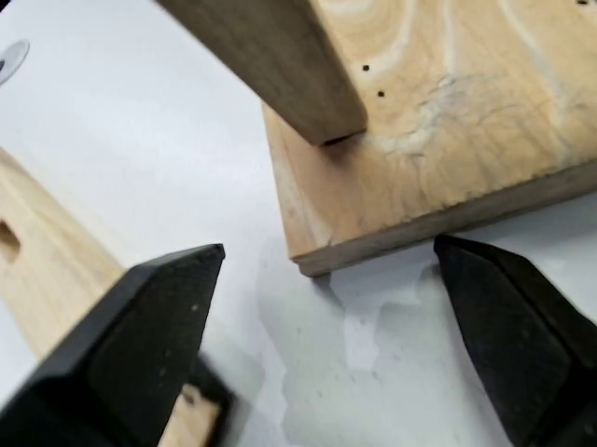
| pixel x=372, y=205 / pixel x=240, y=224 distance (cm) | 6.7 |
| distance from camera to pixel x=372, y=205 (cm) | 8.8 |
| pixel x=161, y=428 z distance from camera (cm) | 6.7 |
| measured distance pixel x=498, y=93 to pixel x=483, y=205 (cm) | 3.3 |
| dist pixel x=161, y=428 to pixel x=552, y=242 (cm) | 12.5 |
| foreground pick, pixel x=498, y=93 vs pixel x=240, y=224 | pixel x=498, y=93 |
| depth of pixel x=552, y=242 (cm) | 9.2 |
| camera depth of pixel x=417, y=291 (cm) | 10.1 |
